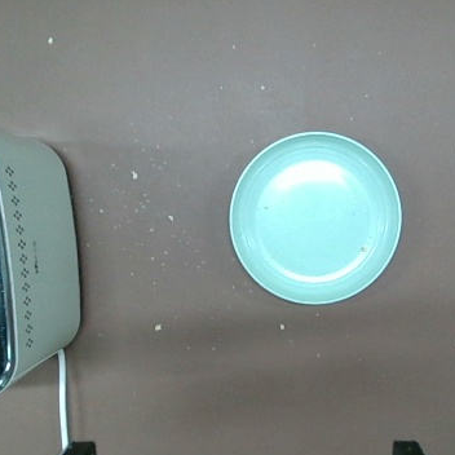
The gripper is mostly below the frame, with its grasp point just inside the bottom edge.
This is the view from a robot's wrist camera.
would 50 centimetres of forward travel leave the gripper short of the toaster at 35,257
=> nope
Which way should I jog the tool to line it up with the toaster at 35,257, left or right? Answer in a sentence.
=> With respect to the fingers, the toaster at 35,257 is located on the left.
